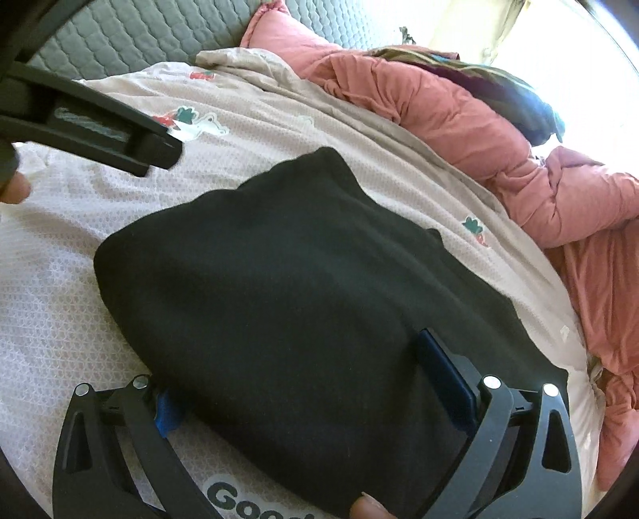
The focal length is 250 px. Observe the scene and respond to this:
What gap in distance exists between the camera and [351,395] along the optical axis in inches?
3.38

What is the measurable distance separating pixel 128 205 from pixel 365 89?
43.3 cm

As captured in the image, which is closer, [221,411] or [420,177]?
[221,411]

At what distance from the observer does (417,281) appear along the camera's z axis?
149mm

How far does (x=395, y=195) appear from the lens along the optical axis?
10.59 inches

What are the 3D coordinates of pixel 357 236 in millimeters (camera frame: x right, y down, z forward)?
(26, -17, 156)

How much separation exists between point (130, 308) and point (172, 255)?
0.030 m

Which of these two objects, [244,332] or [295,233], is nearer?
[244,332]

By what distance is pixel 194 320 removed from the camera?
8.3 cm

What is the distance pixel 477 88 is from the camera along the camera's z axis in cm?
34.8

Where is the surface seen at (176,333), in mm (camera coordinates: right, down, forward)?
(-51, 26, 76)

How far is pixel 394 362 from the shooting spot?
0.102 metres

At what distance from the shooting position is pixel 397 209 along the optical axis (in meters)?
0.246

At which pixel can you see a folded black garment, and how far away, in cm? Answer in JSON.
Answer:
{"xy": [304, 288], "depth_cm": 10.9}

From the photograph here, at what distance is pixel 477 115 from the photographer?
1.092 feet

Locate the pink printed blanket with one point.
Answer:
(60, 304)

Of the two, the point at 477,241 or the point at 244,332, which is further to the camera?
the point at 477,241

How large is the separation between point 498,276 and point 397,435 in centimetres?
26.3

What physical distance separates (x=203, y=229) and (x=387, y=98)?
424mm
